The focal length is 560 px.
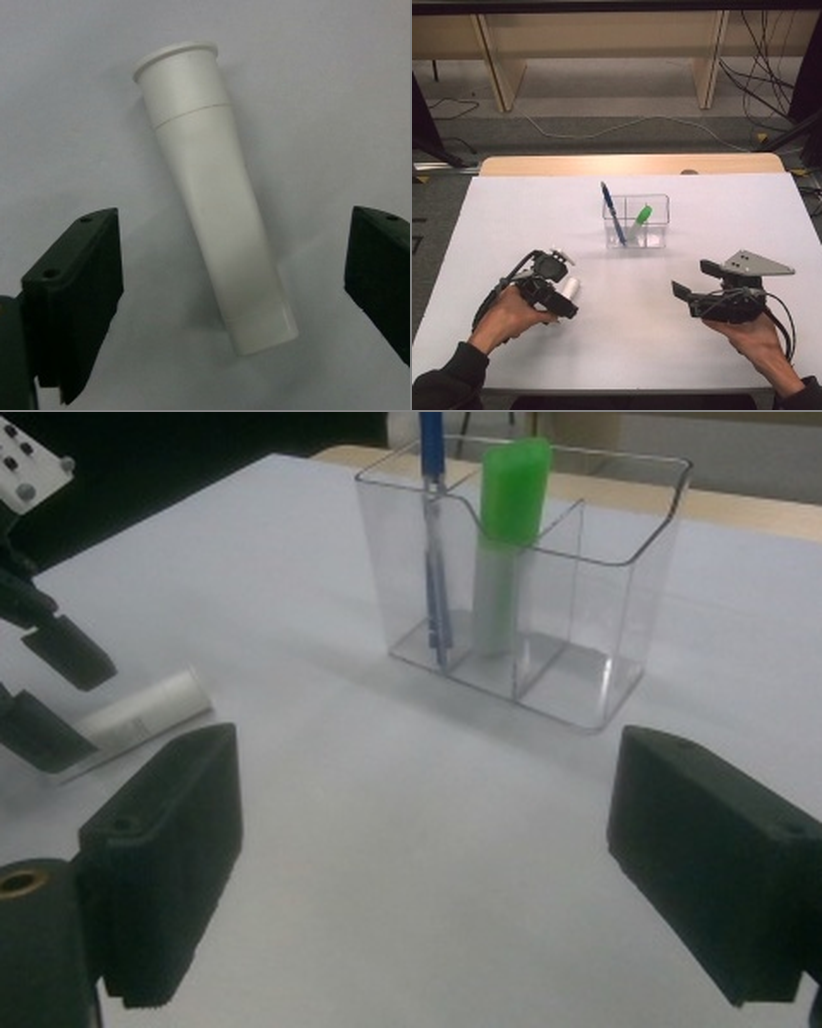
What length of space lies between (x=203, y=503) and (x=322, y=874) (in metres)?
0.435

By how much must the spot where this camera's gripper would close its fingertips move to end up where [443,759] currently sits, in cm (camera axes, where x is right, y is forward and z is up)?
(1.3, 14.8, -1.2)

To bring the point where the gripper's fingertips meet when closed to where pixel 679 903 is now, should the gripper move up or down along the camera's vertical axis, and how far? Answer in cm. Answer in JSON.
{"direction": "down", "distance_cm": 2.0}

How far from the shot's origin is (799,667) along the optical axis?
0.281m

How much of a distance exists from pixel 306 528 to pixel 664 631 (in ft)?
0.947

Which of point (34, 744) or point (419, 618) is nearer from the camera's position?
point (34, 744)

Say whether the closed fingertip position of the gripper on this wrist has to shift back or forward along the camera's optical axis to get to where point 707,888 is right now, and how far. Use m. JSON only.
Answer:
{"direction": "back", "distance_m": 0.034}

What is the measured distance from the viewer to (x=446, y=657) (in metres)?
0.289

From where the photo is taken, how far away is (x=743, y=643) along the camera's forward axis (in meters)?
0.297

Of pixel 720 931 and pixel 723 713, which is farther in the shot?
pixel 723 713

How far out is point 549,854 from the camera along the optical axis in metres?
0.220

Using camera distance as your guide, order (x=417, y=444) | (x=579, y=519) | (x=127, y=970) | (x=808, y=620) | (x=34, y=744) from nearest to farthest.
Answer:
(x=127, y=970), (x=34, y=744), (x=579, y=519), (x=417, y=444), (x=808, y=620)

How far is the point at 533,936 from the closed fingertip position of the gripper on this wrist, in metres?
0.117

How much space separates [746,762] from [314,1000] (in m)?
0.198

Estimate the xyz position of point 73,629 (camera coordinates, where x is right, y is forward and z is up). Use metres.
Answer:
(-0.176, 0.279, 0.048)

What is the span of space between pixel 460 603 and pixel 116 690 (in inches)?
8.47

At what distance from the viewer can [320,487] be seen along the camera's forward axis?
1.691ft

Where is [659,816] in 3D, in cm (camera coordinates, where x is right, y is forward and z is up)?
(3.8, 8.8, -1.5)

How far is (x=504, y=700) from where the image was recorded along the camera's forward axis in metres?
0.285

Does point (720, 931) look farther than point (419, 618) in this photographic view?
No

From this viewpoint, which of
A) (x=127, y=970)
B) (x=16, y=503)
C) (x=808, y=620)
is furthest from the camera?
(x=808, y=620)

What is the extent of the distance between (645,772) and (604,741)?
174mm

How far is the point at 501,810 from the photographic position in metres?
0.237

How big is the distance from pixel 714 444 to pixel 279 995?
8.480 feet

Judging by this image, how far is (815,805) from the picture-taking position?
225mm

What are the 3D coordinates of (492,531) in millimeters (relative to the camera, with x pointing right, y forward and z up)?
(32, 225, 75)

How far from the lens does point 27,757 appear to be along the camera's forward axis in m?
0.234
